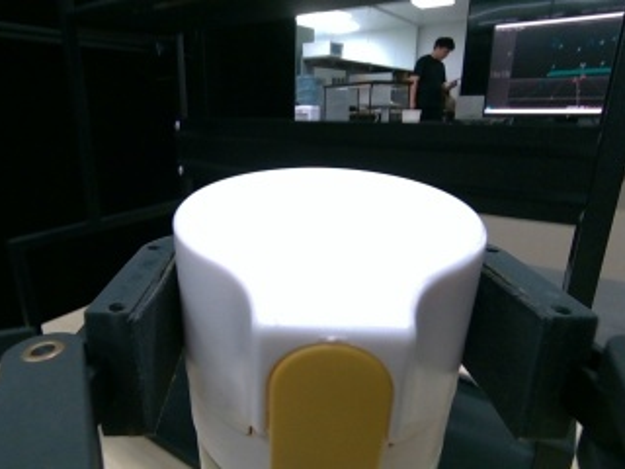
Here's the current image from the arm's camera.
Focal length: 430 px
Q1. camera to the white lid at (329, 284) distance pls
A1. 6.4 cm

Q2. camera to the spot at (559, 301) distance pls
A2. 7.8 cm

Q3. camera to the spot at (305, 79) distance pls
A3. 488.4 cm

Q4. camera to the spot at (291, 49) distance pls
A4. 167.6 cm

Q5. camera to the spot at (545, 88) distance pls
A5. 161.8 cm

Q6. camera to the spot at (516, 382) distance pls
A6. 8.0 cm

